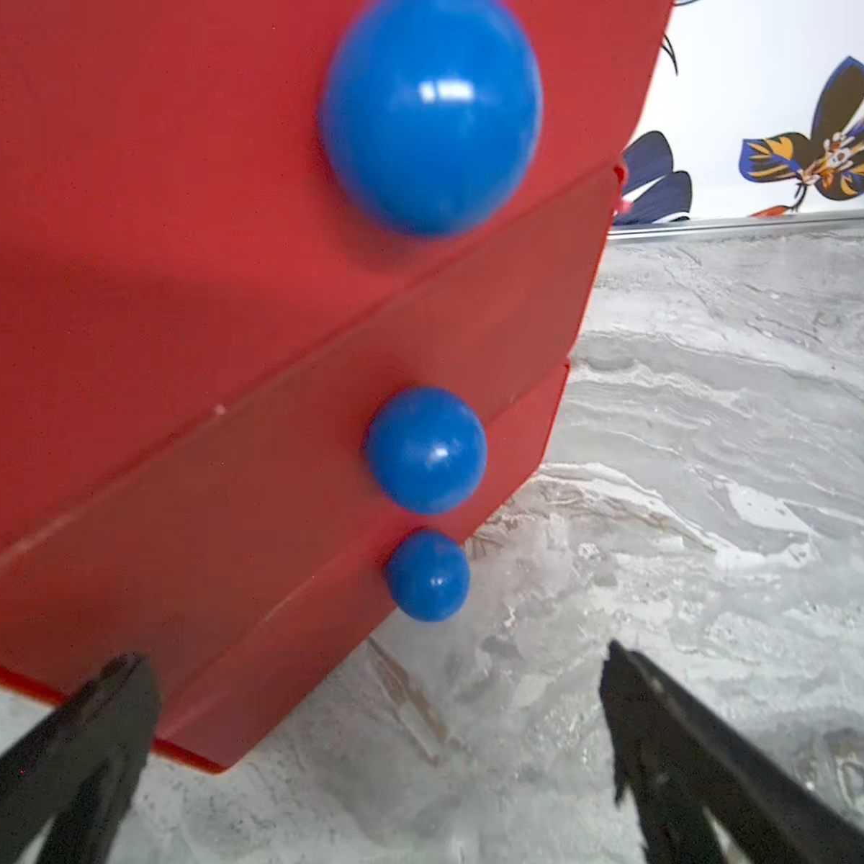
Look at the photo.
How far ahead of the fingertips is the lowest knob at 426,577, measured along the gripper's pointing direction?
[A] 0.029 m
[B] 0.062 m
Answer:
[B]
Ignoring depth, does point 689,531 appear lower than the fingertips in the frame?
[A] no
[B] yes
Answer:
[A]
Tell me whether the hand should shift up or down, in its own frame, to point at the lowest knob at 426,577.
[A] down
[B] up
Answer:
[A]
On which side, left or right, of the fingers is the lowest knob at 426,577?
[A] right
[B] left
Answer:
[A]
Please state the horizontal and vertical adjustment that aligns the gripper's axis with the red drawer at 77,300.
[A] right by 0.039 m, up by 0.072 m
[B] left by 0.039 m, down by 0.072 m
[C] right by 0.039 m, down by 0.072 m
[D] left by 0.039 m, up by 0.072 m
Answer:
[D]
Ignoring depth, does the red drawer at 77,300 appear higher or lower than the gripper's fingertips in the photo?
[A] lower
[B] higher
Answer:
[B]
